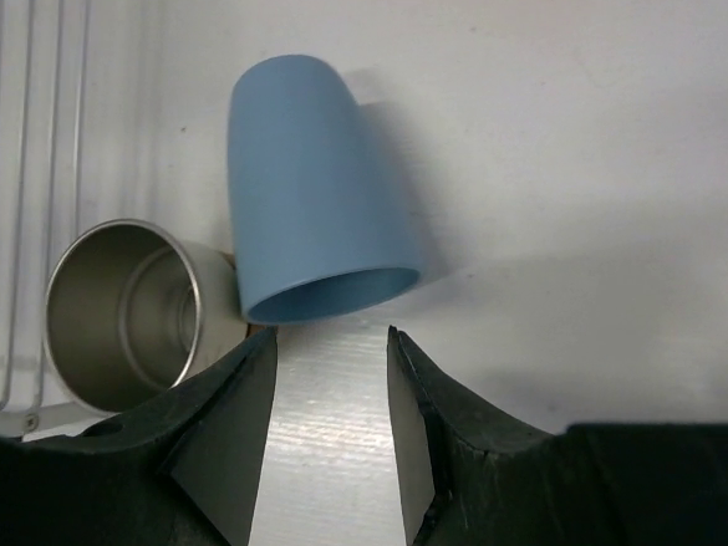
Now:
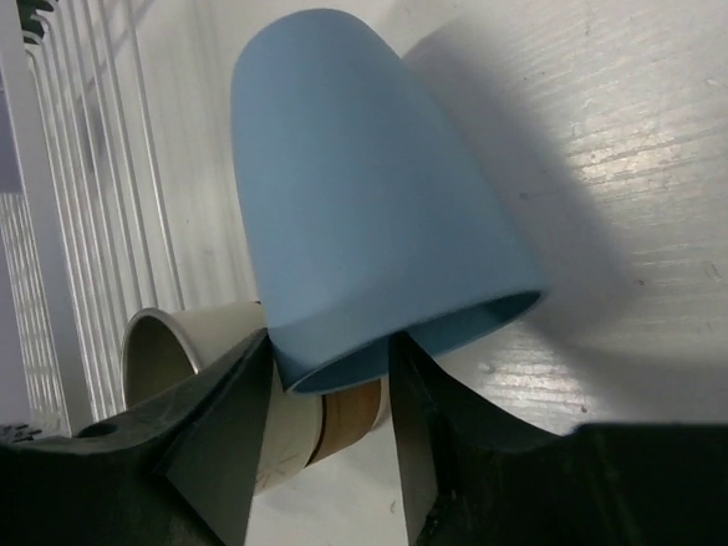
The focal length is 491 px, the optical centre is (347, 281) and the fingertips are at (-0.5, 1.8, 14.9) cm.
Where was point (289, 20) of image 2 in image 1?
[289, 60]
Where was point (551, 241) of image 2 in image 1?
[423, 245]
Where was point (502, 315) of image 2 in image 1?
[395, 288]
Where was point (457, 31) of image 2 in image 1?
[387, 107]
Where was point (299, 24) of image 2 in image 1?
[298, 65]
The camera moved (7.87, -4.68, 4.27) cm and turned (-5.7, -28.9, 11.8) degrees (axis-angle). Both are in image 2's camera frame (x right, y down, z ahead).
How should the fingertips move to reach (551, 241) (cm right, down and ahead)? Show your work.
Match in image 1: (423, 245)
Lens distortion: small
Corrected for the turn = (423, 245) rotated by (5.7, 28.9, -11.8) degrees = (710, 130)
Disparity in x = 710 - 551 = 159 px
Pixels from centre = 710 - 347 = 363 px
Depth = (focal length * move right - pixels from centre * move ahead) / disparity = (491 * 7.87 - 363 * 4.27) / 159 = (3864.17 - 1550.01) / 159 = 2314.16 / 159 = 14.6 cm
Right of the camera = (x - centre x) * depth / focal length = (551 - 347) * 14.6 / 491 = 6.1 cm
Down from the camera = (y - centre y) * depth / focal length = (241 - 281) * 14.6 / 491 = -1.2 cm
From the fingertips = (right, down, depth) - fingertips = (6.1, -1.2, 14.6) - (-0.5, 1.8, 14.9) = (6.6, -3.0, -0.3) cm
Is that point where the fingertips would close? no
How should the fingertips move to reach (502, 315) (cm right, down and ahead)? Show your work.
Match in image 1: (395, 288)
Lens distortion: small
Corrected for the turn = (395, 288) rotated by (5.7, 28.9, -11.8) degrees = (678, 193)
Disparity in x = 678 - 502 = 176 px
Pixels from centre = 678 - 347 = 331 px
Depth = (focal length * move right - pixels from centre * move ahead) / disparity = (491 * 7.87 - 331 * 4.27) / 176 = (3864.17 - 1413.37) / 176 = 2450.8 / 176 = 13.9 cm
Right of the camera = (x - centre x) * depth / focal length = (502 - 347) * 13.9 / 491 = 4.4 cm
Down from the camera = (y - centre y) * depth / focal length = (315 - 281) * 13.9 / 491 = 1.0 cm
From the fingertips = (right, down, depth) - fingertips = (4.4, 1.0, 13.9) - (-0.5, 1.8, 14.9) = (4.9, -0.8, -1.0) cm
Is that point where the fingertips would close? maybe
